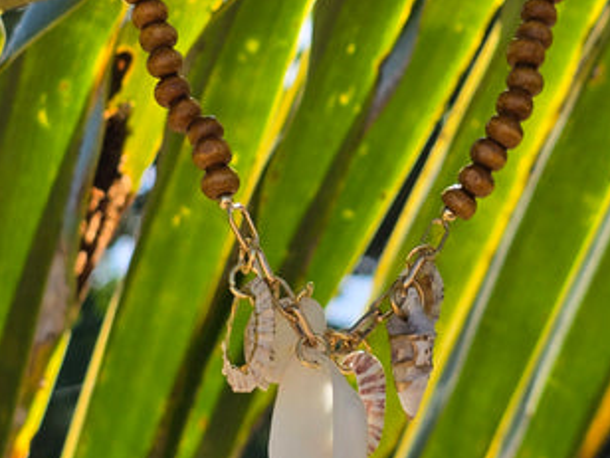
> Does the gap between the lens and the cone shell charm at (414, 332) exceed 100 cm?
no
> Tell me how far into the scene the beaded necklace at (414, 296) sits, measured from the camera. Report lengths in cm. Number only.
42.1
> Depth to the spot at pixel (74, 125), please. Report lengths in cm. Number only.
44.6
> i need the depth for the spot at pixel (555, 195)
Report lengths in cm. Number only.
47.6
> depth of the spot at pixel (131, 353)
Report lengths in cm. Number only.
45.5
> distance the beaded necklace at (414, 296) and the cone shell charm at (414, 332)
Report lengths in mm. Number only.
10
